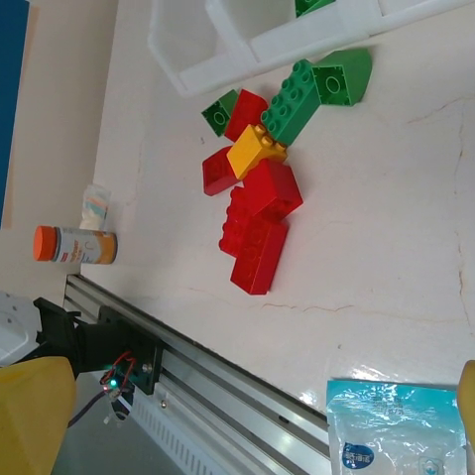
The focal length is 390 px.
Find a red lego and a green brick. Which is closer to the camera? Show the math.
Red lego: at (250, 106), depth ≈ 35.6 cm
Green brick: at (343, 73), depth ≈ 27.1 cm
Comparison: 27.1 < 35.6
Closer: green brick
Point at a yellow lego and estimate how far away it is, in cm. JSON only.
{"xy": [255, 146], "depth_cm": 33.1}
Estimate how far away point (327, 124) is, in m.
0.314
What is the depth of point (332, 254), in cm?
29.9
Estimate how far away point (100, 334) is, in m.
0.505
